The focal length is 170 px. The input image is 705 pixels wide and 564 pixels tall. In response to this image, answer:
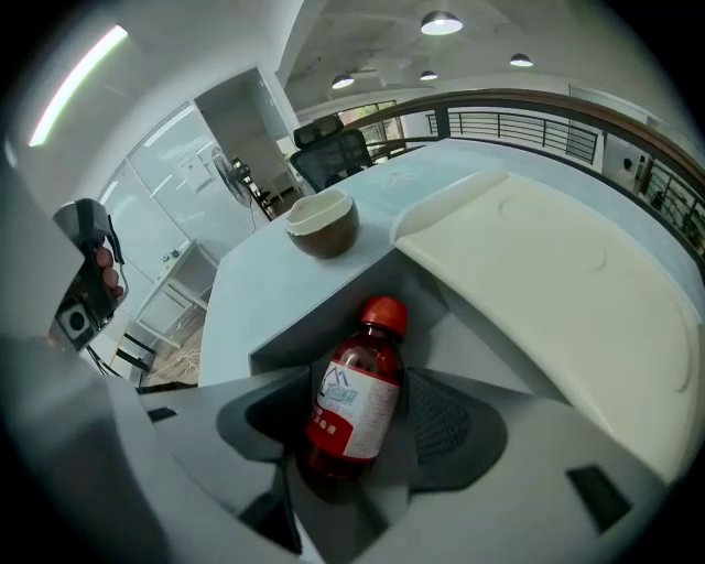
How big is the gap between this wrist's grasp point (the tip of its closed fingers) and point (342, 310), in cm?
3.7

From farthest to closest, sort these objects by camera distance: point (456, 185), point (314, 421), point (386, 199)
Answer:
point (386, 199)
point (456, 185)
point (314, 421)

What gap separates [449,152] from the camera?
40.6 centimetres

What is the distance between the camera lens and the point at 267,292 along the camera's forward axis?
235 mm

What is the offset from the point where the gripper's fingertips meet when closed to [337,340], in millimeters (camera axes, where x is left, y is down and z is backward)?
(7, -6, -28)

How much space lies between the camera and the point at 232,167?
1.34 metres

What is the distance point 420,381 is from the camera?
7.2 centimetres

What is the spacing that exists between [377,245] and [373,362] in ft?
0.55

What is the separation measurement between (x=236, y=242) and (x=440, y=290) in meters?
2.77

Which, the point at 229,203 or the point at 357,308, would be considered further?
the point at 229,203

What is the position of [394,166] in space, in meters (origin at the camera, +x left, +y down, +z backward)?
(-0.120, -0.351, -0.425)

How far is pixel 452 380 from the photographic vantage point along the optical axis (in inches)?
2.52

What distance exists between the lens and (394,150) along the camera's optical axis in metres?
4.63

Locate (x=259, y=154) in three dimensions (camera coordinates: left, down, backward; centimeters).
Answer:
(222.4, -305.4, -298.5)

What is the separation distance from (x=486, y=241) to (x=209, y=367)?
0.33 meters

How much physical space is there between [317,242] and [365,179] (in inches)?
13.59

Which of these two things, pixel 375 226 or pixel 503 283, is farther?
pixel 375 226

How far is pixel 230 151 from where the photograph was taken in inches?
101.81

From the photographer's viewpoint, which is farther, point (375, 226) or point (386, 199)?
point (386, 199)

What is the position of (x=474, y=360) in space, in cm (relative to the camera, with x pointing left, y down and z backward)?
(-8.6, 5.4, -9.8)

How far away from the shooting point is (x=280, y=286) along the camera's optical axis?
232 millimetres

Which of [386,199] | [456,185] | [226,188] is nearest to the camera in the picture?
[456,185]

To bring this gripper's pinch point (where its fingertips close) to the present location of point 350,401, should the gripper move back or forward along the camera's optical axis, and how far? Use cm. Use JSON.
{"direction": "back", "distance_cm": 3.2}

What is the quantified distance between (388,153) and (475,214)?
20.676ft

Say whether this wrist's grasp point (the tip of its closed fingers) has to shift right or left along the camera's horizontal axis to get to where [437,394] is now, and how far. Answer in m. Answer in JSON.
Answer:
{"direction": "right", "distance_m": 0.043}

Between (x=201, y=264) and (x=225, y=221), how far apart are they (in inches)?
29.60

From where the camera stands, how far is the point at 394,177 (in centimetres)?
36.6
